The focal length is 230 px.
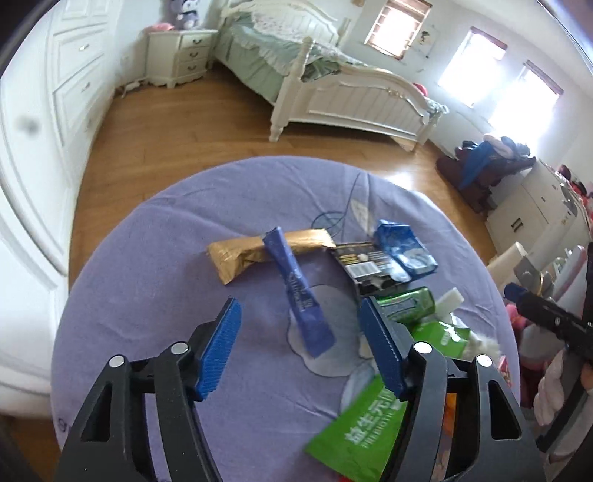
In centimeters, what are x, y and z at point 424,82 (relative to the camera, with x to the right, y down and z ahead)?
(195.0, -255.3, 243.7)

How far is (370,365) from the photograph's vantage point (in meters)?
0.164

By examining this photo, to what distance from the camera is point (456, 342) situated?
141 mm

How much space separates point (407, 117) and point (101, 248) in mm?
2334

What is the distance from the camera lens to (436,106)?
5.627 ft

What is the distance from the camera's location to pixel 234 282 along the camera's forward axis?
0.166 m

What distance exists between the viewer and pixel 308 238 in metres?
0.201

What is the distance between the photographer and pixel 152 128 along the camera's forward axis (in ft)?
3.619

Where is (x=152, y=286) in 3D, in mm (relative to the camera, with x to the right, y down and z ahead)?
(-103, 28, 137)

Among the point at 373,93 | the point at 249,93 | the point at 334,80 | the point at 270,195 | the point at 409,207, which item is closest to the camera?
the point at 270,195

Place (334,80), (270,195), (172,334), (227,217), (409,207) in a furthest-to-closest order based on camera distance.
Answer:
(334,80), (409,207), (270,195), (227,217), (172,334)

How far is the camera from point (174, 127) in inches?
46.04

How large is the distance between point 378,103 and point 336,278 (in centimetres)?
179.1

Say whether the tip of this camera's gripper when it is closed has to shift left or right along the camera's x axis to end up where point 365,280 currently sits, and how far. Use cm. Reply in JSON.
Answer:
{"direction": "right", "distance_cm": 5.9}

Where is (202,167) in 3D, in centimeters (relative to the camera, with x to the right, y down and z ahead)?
(-47.4, -39.7, 102.0)

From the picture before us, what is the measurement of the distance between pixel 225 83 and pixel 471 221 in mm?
2838

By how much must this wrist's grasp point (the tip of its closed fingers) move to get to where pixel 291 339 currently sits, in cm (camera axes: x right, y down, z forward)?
(-0.4, 3.2, 2.7)

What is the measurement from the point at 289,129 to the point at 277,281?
62.92 inches

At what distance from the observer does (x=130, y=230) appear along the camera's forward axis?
0.150m

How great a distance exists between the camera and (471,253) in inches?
12.01

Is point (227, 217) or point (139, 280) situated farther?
point (227, 217)

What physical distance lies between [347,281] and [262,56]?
166.0 cm

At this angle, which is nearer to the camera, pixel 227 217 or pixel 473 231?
pixel 227 217

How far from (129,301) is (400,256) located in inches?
9.75

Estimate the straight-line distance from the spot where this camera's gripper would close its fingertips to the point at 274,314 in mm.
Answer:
40

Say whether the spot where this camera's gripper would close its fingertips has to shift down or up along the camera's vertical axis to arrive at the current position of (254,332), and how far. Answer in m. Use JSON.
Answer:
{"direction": "down", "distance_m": 0.024}

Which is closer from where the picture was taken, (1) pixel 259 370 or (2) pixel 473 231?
(1) pixel 259 370
